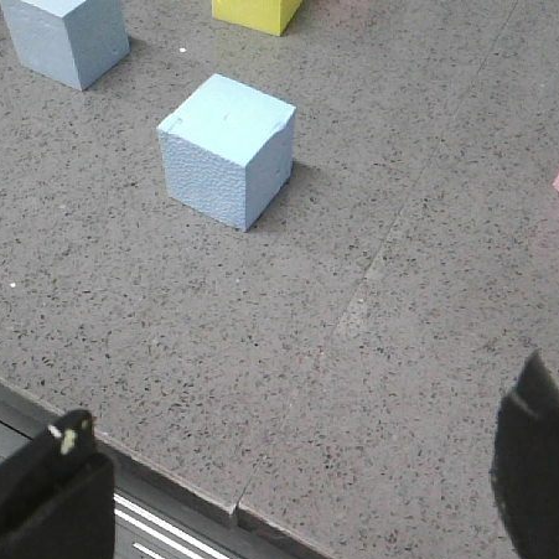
Input: Point to any pebbled block.
Output: (227,150)
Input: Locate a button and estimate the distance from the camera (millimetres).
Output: button not found
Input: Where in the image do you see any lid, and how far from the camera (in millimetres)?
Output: no lid in this image
